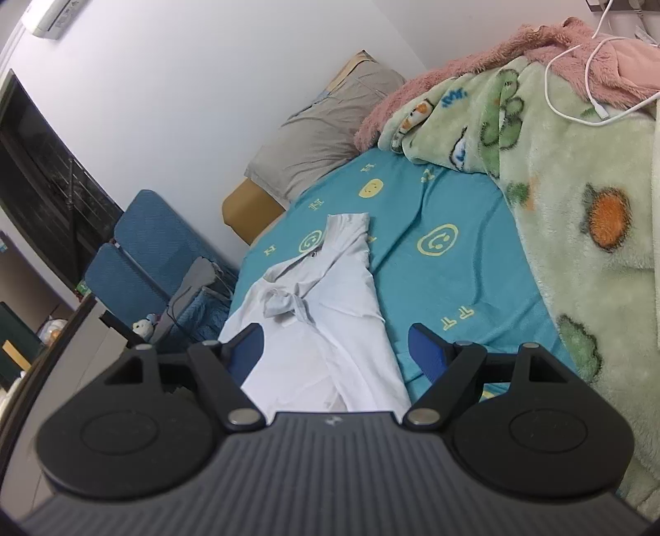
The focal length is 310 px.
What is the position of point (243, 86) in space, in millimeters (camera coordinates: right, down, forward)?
(-392, -714, 1112)

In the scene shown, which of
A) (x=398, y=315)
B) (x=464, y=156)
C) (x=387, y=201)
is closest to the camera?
(x=398, y=315)

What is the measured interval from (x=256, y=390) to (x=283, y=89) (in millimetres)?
1139

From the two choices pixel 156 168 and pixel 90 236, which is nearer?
pixel 156 168

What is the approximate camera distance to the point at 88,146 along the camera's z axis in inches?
43.77

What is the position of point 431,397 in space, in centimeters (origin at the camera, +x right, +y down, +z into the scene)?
(2.2, 3.2, 6.2)

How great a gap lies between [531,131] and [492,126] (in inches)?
4.36

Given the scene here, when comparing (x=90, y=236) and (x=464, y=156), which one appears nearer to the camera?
(x=464, y=156)

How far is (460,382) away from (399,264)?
428mm

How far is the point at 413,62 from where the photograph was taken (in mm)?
1122

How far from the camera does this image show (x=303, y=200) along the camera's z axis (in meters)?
1.01

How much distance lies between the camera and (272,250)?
935mm

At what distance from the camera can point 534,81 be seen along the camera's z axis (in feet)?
1.02

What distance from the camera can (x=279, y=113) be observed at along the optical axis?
1.18m

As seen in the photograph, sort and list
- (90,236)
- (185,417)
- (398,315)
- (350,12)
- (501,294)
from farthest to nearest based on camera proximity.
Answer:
1. (90,236)
2. (350,12)
3. (398,315)
4. (501,294)
5. (185,417)

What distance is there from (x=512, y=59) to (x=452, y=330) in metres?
0.48

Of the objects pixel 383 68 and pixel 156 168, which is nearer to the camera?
pixel 383 68

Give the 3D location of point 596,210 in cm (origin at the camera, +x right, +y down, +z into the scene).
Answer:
(22.0, -3.9, 18.8)

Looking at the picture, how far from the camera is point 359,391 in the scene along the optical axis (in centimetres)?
32.6

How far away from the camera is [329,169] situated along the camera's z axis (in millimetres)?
1036

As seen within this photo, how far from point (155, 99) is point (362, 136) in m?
0.96

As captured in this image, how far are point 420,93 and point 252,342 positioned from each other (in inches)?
29.34

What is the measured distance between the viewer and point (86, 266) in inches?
58.55
